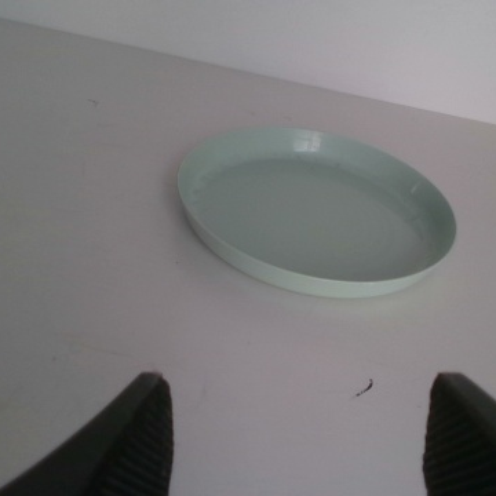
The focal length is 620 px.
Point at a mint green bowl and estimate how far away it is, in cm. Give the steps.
Position in the image: (313, 211)
Edges: (177, 185), (453, 240)
Apparent span = √((453 − 177)² + (240 − 185)²) = 281 px
Physical span ≈ 18.0 cm
Depth = focal length × physical span / apparent span = 620 × 18.0 / 281 = 39.7 cm
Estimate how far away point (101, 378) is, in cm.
27.9
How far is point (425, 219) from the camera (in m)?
0.431
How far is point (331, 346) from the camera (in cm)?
32.2
